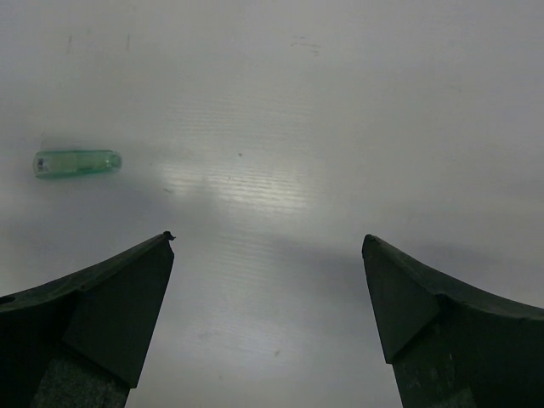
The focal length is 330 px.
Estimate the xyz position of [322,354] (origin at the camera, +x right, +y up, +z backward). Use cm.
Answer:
(3.7, -13.2, -28.6)

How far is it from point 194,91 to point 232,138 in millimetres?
58

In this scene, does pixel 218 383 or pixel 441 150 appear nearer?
pixel 441 150

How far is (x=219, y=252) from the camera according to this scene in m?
0.302

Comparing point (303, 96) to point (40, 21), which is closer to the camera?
point (303, 96)

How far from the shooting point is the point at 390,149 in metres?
0.282

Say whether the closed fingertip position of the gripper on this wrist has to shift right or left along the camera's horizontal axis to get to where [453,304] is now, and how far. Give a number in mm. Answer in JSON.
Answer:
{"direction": "right", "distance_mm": 46}

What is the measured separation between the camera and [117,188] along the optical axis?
318mm

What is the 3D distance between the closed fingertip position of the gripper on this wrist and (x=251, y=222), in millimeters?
150

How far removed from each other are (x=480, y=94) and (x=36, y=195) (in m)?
0.421

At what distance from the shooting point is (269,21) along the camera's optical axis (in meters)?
0.301

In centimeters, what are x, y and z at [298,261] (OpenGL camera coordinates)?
(1.7, -5.2, -29.1)

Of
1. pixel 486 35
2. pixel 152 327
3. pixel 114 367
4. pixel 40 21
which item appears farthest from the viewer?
pixel 40 21

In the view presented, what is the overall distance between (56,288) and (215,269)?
0.219m

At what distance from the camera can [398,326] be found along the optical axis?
0.348ft

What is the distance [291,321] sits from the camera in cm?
29.0

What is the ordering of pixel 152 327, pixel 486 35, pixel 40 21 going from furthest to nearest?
pixel 40 21
pixel 486 35
pixel 152 327

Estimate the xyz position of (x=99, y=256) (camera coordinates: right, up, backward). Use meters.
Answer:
(-0.173, -0.053, -0.319)

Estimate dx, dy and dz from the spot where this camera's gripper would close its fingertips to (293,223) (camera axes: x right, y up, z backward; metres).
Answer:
(0.018, 0.000, -0.143)

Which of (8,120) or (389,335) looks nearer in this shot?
(389,335)

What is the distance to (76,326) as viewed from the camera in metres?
0.081

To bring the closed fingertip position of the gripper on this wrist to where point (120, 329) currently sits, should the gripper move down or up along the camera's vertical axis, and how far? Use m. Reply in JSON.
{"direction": "down", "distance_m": 0.021}

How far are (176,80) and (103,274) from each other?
0.258 m

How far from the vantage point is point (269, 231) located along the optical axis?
0.295 m

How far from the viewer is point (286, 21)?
0.298 meters

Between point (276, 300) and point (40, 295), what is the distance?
22.7 cm

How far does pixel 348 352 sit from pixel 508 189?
188 millimetres
